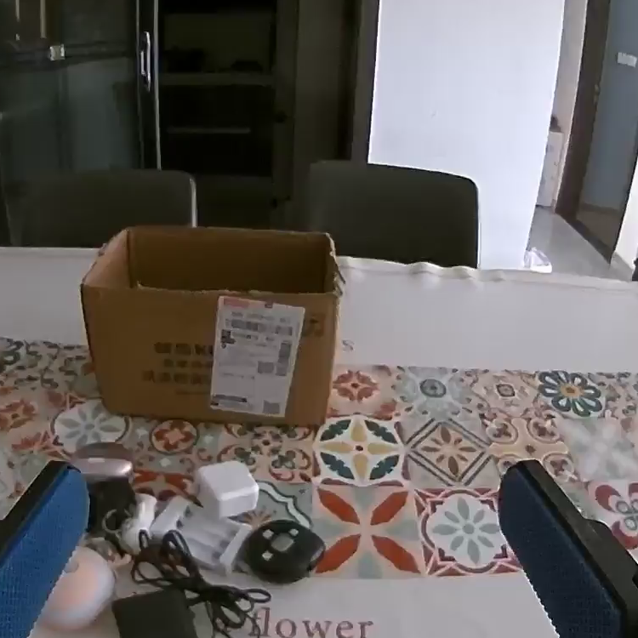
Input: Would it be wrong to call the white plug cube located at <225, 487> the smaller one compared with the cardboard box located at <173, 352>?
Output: no
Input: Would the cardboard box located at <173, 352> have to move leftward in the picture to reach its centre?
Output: no
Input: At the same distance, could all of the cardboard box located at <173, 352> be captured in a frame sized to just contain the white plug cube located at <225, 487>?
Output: no
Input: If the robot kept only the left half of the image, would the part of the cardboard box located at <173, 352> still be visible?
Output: yes
